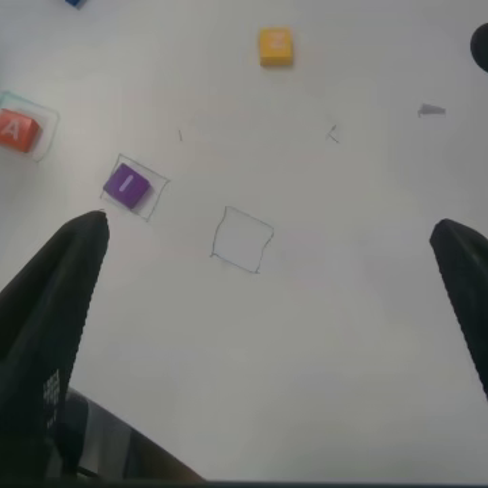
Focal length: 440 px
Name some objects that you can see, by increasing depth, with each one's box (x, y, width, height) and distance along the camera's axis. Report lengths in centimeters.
1. purple letter block: [104, 164, 46, 45]; 39.2 cm
2. yellow letter block: [259, 27, 34, 39]; 41.8 cm

